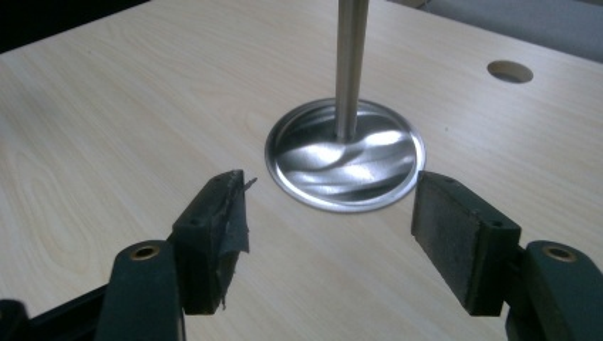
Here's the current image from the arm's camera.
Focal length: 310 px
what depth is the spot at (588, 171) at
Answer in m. around 0.264 m
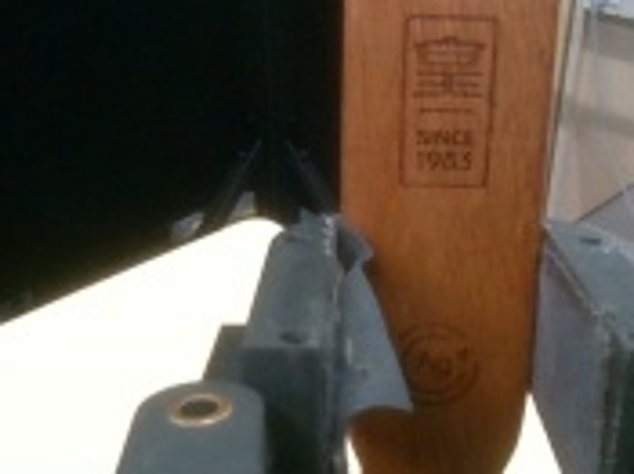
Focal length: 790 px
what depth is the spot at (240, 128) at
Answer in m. around 1.473 m
